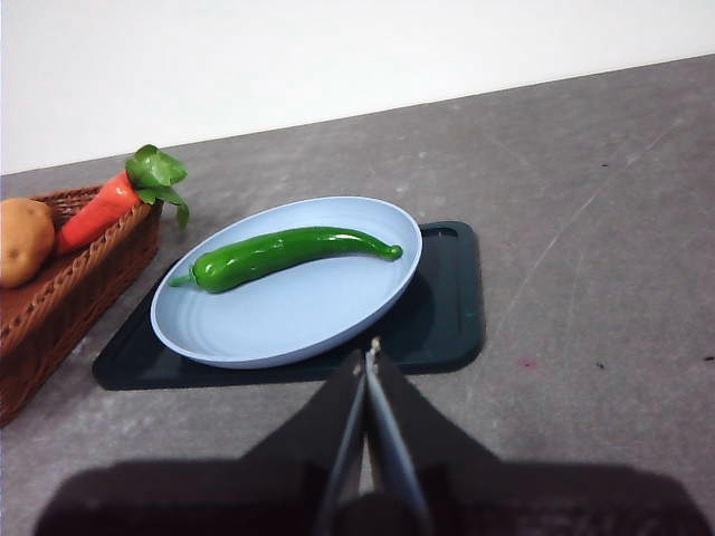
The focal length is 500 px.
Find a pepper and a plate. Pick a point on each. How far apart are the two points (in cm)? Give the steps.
Pepper: pixel (244, 261), depth: about 38.9 cm
Plate: pixel (284, 317), depth: about 35.7 cm
Difference across the image: about 5.4 cm
Depth difference = 38.9 - 35.7 = 3.2 cm
Straight-line distance = sqrt(difference across the image^2 + depth difference^2) = sqrt(5.4^2 + 3.2^2) = 6.3 cm
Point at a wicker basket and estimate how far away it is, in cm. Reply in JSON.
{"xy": [50, 312], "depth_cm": 33.7}
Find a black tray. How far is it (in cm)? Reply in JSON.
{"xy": [430, 332], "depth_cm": 31.5}
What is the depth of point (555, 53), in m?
0.656
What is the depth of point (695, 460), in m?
0.216
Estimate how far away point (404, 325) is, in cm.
32.6
